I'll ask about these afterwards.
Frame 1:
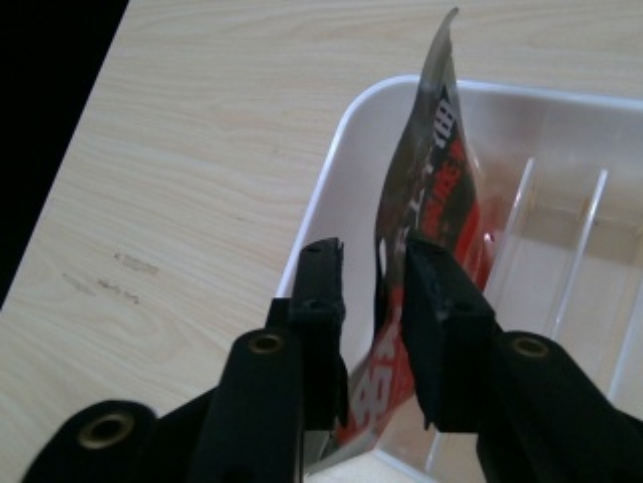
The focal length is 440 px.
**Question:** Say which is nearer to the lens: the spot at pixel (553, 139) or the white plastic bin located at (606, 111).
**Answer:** The white plastic bin located at (606, 111)

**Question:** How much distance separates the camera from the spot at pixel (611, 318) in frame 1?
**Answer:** Approximately 19.2 cm

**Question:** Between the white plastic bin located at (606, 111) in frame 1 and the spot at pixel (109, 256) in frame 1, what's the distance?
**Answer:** Approximately 33.7 cm

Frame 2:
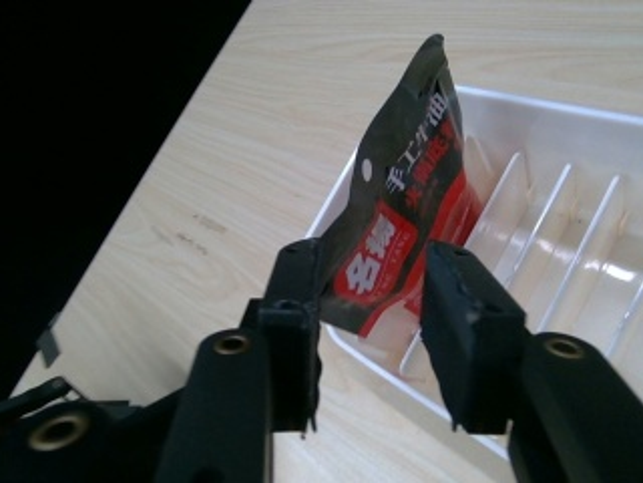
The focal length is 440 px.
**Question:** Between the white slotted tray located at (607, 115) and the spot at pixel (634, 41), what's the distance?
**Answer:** Approximately 14.5 cm

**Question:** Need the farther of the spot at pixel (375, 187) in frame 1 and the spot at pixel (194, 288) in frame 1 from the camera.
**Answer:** The spot at pixel (194, 288) in frame 1

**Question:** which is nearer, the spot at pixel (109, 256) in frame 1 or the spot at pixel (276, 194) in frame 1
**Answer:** The spot at pixel (276, 194) in frame 1

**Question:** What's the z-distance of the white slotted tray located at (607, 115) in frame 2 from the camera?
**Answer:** Approximately 17.2 cm

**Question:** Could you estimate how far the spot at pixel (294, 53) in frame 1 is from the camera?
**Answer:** Approximately 31.0 cm

